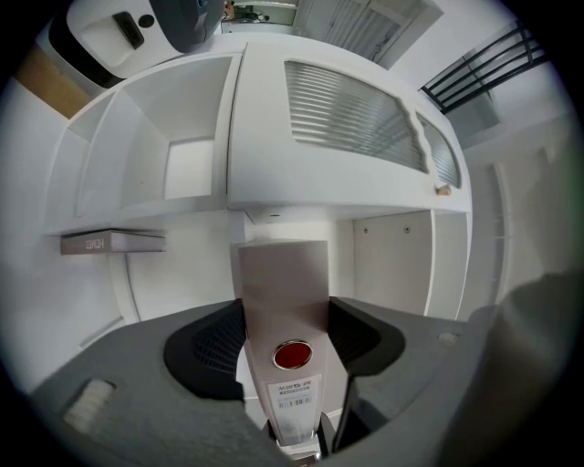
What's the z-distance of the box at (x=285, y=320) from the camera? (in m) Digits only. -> 0.079
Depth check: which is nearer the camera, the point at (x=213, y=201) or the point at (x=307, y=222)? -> point at (x=213, y=201)
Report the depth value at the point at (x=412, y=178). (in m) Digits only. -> 0.159
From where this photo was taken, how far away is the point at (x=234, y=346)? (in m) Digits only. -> 0.069
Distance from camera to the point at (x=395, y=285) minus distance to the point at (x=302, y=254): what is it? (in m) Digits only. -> 0.193
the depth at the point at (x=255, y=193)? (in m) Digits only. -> 0.113
